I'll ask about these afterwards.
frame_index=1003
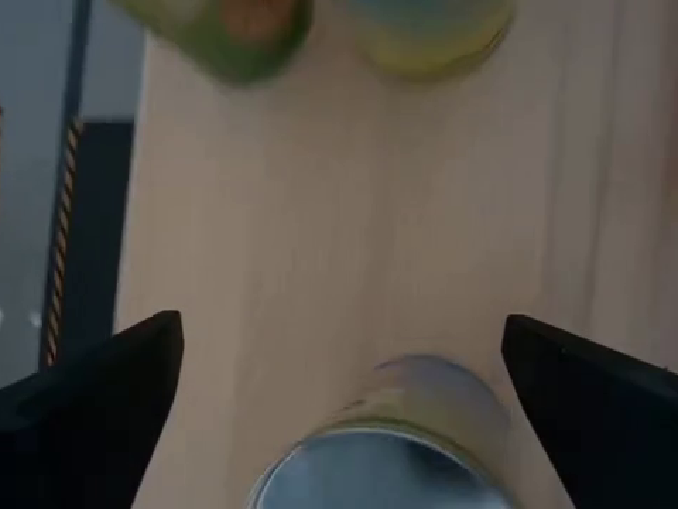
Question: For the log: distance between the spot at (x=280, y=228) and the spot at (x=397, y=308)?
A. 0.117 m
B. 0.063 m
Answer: B

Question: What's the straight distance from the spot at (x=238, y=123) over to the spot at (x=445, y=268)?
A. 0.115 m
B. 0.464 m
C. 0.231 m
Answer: A

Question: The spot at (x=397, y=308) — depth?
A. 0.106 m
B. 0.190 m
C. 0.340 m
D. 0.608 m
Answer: B

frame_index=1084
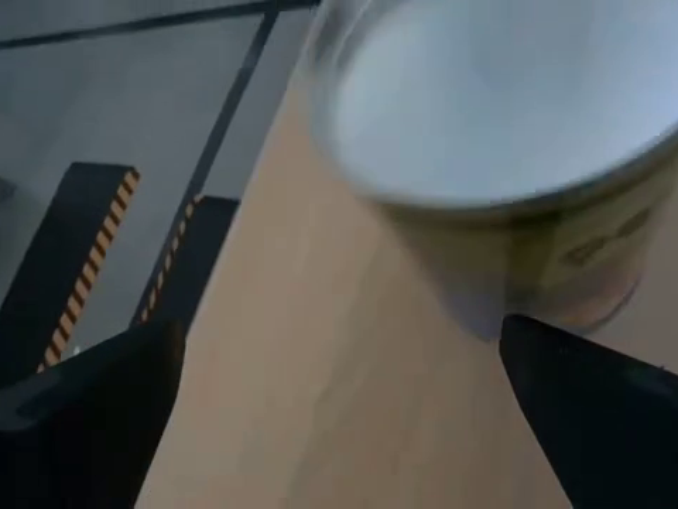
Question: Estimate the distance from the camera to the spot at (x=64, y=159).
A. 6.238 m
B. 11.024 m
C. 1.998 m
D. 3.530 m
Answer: C

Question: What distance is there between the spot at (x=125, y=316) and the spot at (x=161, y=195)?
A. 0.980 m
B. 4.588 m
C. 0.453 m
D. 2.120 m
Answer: C

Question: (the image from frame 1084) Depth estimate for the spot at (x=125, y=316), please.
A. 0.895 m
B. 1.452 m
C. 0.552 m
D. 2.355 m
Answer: B

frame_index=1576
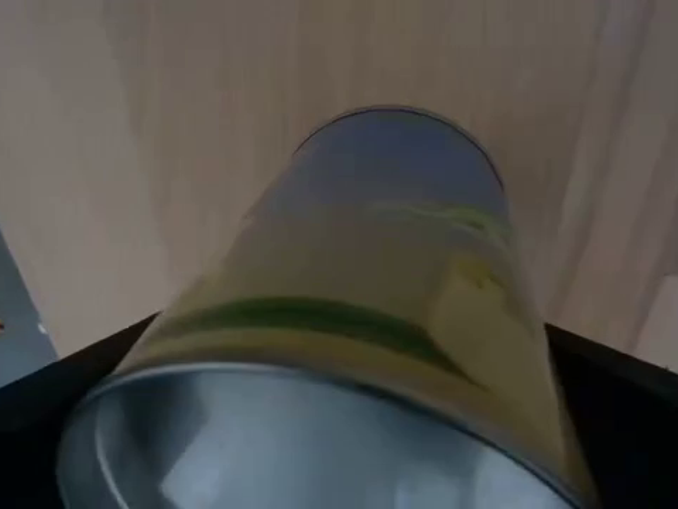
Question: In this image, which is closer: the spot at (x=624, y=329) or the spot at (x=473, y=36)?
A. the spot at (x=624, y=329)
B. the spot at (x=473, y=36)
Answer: B

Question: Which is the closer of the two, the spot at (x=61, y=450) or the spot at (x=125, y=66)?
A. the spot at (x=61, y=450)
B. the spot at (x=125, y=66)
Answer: A

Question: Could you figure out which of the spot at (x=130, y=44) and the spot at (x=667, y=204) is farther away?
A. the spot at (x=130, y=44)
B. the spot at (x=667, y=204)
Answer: B

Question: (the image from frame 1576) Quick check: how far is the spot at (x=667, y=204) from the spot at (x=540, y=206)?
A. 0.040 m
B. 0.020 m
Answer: A

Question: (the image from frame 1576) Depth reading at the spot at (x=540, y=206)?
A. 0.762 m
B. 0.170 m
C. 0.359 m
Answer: B

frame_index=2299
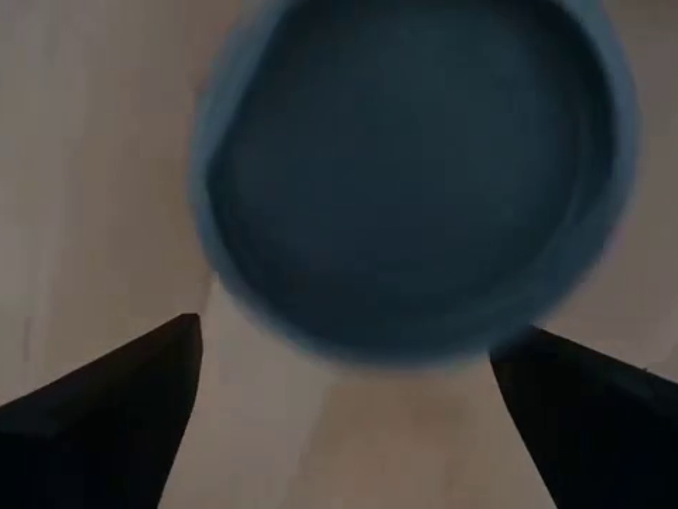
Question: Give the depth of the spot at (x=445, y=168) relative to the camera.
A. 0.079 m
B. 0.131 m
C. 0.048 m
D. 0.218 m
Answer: A

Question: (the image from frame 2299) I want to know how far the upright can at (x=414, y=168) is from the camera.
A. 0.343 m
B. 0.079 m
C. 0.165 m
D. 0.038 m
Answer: B

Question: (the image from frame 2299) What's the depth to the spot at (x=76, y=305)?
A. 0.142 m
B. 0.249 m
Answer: A

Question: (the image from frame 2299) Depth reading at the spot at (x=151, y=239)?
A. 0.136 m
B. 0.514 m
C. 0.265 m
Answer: A

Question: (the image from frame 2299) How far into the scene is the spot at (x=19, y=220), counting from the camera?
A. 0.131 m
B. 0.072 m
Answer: A

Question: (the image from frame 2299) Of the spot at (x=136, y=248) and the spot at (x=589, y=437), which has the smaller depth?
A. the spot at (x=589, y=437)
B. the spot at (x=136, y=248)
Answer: A

